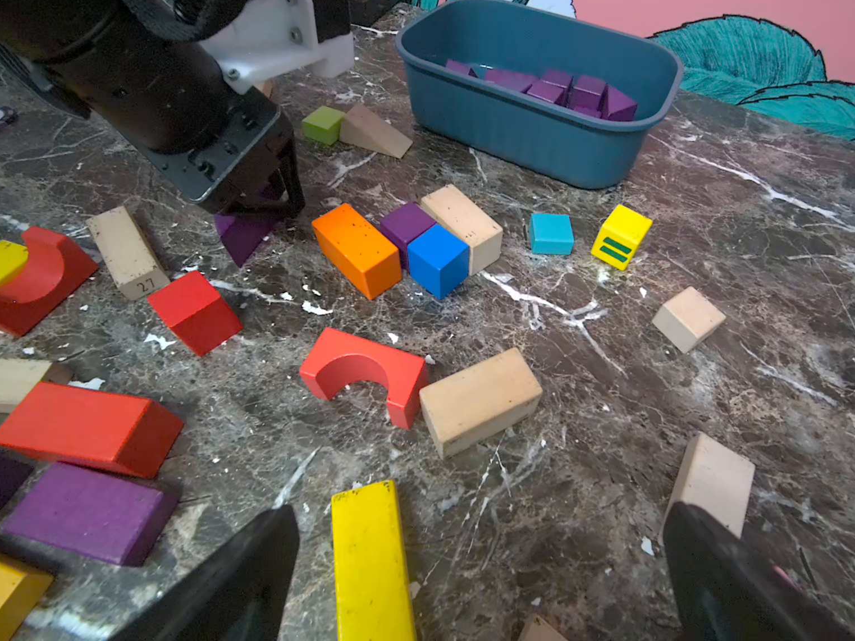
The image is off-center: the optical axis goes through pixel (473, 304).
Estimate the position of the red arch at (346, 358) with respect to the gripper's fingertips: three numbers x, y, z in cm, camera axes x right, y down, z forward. (-7.0, -2.8, 11.1)
